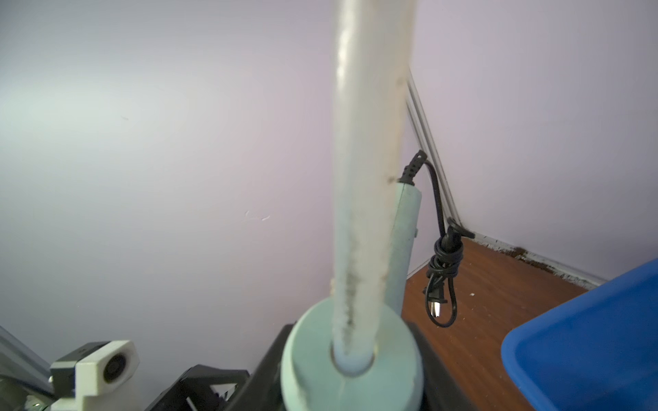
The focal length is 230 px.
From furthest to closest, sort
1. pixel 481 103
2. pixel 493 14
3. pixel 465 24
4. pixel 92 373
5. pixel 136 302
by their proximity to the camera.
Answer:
pixel 136 302 → pixel 481 103 → pixel 465 24 → pixel 493 14 → pixel 92 373

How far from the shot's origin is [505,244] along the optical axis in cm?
59.9

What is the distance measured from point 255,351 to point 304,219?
361 millimetres

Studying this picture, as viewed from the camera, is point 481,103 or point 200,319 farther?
point 200,319

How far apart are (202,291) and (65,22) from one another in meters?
0.520

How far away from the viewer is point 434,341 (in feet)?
1.596

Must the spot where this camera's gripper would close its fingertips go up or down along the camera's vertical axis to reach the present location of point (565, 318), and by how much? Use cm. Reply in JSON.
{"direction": "down", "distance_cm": 7.7}

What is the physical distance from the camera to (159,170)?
0.473 m

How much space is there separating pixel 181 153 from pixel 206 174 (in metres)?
0.059

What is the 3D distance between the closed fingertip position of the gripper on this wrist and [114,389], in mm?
241

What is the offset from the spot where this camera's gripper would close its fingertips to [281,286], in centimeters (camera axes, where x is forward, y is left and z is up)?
(51.0, 15.4, -14.5)

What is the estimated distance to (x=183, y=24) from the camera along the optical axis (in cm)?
43.9

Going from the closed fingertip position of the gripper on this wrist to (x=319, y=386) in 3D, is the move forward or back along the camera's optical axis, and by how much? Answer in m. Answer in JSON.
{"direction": "back", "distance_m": 0.035}

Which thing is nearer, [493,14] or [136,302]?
[493,14]

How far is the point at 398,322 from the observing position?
0.241 feet

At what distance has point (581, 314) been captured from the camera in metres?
0.280

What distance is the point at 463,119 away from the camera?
1.709 feet

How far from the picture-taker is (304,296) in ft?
2.060

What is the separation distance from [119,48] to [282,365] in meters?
0.604

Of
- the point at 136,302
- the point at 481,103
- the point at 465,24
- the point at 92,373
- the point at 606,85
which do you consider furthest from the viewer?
the point at 136,302

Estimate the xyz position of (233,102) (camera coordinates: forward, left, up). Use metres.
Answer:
(0.490, 0.225, 0.208)

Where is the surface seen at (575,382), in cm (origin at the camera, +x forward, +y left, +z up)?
(27.4, -28.2, -19.7)

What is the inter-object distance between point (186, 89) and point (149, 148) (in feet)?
0.435

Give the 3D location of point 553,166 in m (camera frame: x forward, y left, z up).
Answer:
(0.399, -0.371, 0.066)

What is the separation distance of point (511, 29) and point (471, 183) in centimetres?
32.9

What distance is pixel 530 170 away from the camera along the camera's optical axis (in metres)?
0.442

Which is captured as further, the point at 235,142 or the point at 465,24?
the point at 235,142
